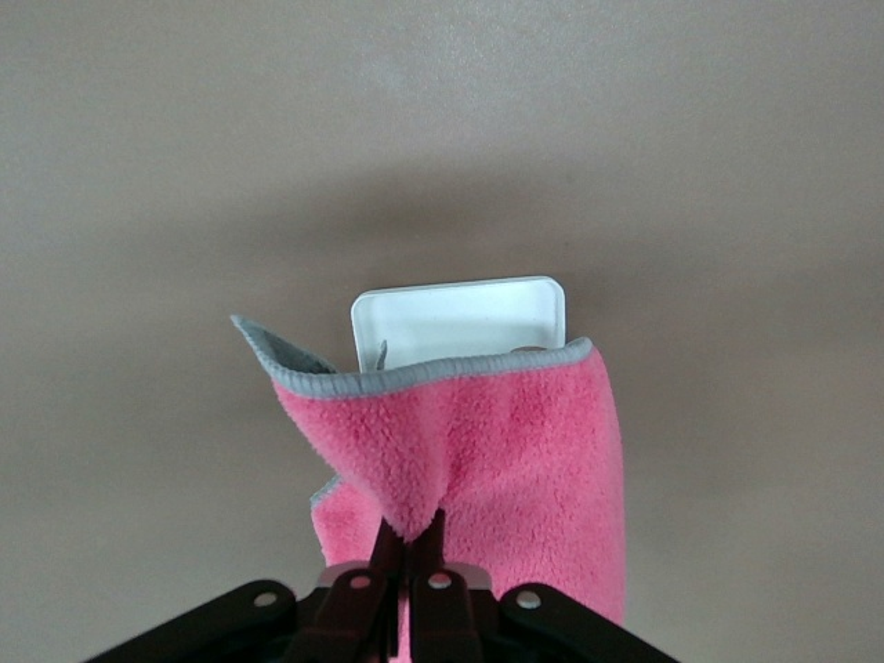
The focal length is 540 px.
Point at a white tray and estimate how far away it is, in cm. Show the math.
Location: (471, 318)
Edge pixels: (354, 332), (564, 308)
Apparent size = sqrt((564 - 354)**2 + (332 - 308)**2) = 211 px
Actual size ~ 10.5 cm
Distance from the camera = focal length * actual size / apparent size = 540 * 10.5 / 211 = 26.9 cm
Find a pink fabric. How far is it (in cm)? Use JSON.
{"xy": [514, 449], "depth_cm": 15.8}
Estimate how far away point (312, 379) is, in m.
0.136
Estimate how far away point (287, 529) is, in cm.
32.0
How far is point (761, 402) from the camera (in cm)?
29.3
